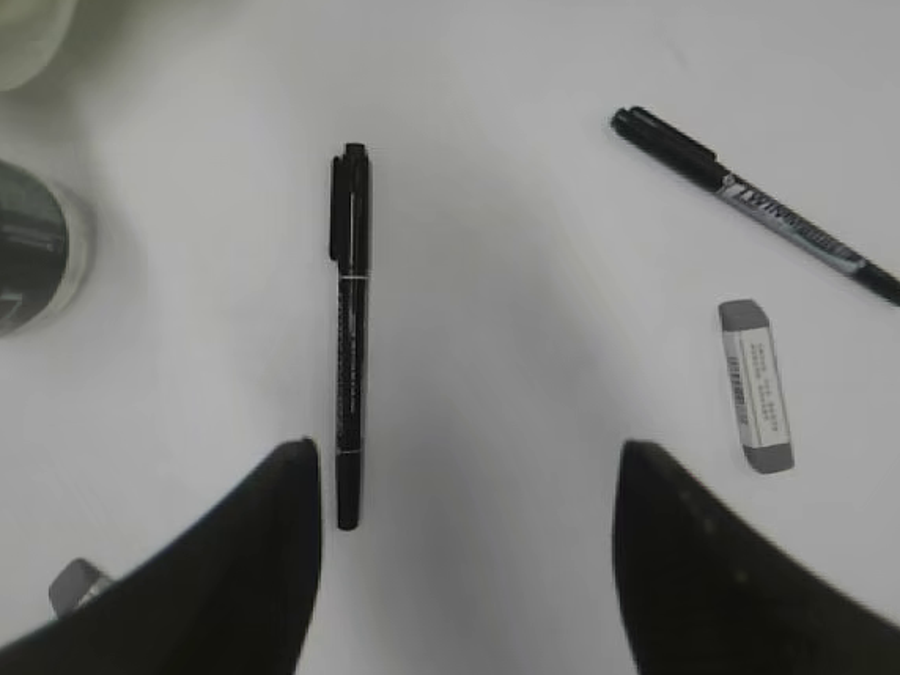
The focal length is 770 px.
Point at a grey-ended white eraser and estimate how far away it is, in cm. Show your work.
Position in the image: (756, 381)
Edge pixels: (740, 301), (772, 473)
Size in the image = sqrt((772 - 740)**2 + (473 - 301)**2) = 175 px
Actual size ~ 6.5 cm
Depth = focal length * actual size / size in the image = 770 * 6.5 / 175 = 28.6 cm
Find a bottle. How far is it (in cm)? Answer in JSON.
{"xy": [18, 230], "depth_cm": 21.5}
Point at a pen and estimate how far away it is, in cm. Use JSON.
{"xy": [636, 125], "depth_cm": 29.2}
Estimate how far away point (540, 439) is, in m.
0.29
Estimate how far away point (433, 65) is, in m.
0.29
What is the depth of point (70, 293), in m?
0.26
